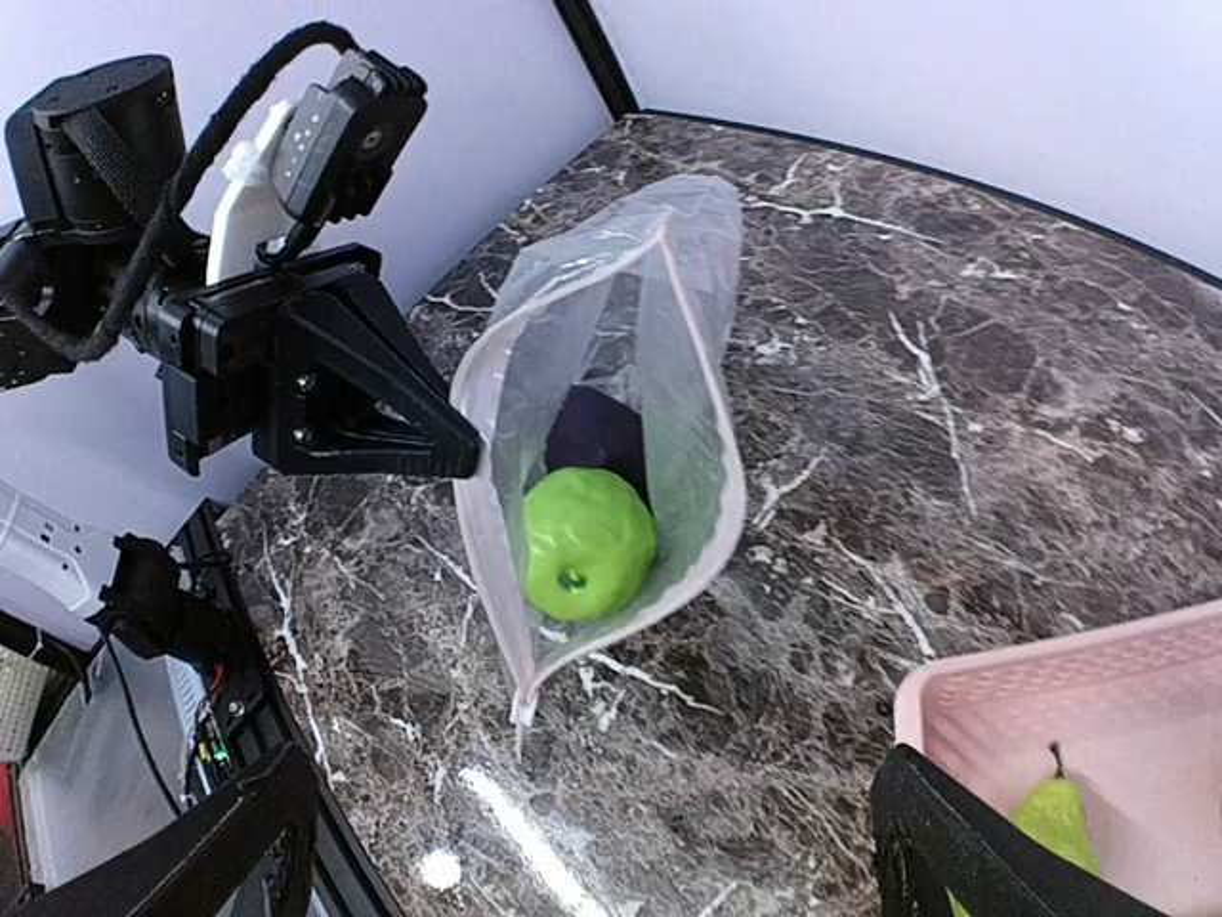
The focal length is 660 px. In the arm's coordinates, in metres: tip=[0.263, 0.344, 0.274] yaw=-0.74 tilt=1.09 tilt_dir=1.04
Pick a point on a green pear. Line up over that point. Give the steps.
Green pear: pixel (1051, 816)
Where the gripper would land: (788, 824)
Offset right in the picture ≈ 0.129 m
Offset up in the picture ≈ -0.022 m
Picture right, in the arm's axes = (cos(yaw), sin(yaw)) = (cos(-0.74), sin(-0.74)) = (0.738, -0.674)
Picture up, in the arm's axes = (-sin(yaw), cos(yaw)) = (0.674, 0.738)
Move = offset right × picture right + offset up × picture up = 0.129 × (0.738, -0.674) + (-0.022) × (0.674, 0.738) = (0.080, -0.103) m
Goal = tip + move = (0.263, 0.344) + (0.080, -0.103) = (0.343, 0.241) m
Length of the move = √(0.080² + (-0.103)²) = 0.130 m
Lined up to begin with (within 0.02 m)? 0.130 ≥ 0.02, so no
